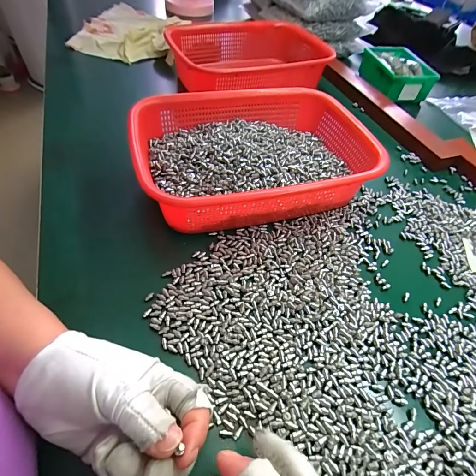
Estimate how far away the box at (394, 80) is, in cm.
62.5
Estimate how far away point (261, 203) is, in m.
0.34
